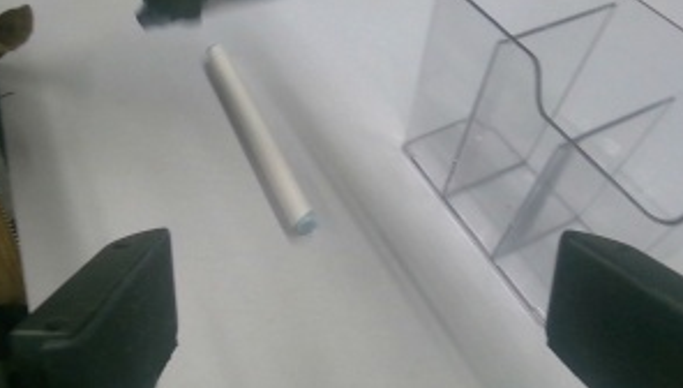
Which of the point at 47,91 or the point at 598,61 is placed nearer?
the point at 598,61

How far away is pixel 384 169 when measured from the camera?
27.8 cm

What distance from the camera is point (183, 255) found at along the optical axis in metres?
0.236

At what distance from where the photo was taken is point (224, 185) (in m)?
0.263

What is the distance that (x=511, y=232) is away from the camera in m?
0.224

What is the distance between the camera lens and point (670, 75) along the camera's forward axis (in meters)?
0.202

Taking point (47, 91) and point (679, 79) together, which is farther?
point (47, 91)

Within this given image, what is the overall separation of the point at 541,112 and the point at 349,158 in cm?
11.8

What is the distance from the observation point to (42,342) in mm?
56

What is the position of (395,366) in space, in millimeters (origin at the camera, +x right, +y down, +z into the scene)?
(23, 73, 211)

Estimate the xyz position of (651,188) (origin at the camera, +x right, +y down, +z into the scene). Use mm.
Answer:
(129, -2, 219)

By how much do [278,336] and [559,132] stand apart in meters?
0.137

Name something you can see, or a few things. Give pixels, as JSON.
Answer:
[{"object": "clear organizer", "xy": [612, 100]}]

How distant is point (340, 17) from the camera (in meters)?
0.361

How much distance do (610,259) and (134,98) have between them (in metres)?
0.283

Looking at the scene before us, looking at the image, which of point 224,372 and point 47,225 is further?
point 47,225

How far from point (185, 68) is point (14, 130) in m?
0.106

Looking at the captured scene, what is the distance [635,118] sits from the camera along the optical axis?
197 mm
